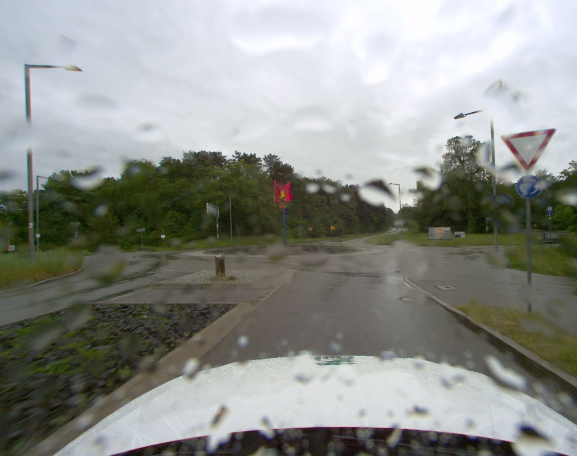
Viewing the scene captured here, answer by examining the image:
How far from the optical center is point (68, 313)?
6.17m

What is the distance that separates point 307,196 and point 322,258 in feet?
184

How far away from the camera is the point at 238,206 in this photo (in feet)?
175

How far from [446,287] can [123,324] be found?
796 cm

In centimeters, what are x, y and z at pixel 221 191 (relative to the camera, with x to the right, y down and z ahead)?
(-1084, -598, 5446)

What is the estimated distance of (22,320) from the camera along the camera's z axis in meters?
5.99

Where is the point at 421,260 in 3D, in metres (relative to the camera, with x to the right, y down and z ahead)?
(7.79, 1.89, 17.31)

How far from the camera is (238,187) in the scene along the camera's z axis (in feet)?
169

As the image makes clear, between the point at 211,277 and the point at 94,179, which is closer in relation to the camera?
the point at 211,277

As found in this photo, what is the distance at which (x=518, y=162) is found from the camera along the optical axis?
517 cm

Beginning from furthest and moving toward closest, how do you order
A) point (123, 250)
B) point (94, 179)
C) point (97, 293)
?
point (94, 179), point (123, 250), point (97, 293)

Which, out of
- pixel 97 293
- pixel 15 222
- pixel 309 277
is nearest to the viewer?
pixel 97 293

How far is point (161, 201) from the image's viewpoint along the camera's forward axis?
70037mm

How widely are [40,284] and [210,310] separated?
29.7 ft

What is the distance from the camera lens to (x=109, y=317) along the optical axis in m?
5.83

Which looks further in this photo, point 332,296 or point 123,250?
point 123,250

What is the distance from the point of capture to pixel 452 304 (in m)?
6.22

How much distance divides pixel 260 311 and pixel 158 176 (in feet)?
220

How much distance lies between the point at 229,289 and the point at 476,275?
9.06 meters

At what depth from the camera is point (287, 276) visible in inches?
470

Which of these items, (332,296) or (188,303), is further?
(332,296)

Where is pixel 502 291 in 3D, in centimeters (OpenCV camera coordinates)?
(586, 171, 786)

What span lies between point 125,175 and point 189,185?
16209 millimetres
